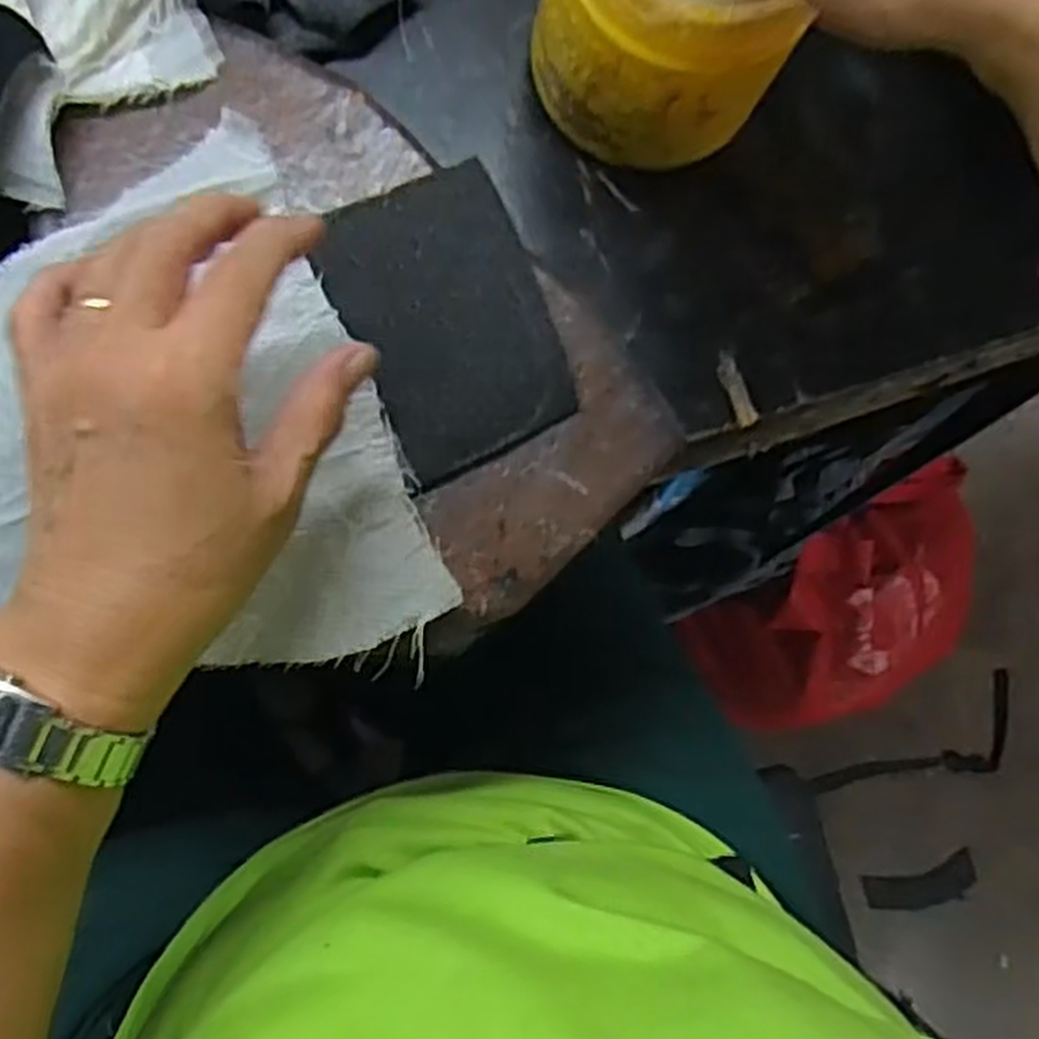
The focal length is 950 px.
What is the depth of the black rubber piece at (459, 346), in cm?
35.8
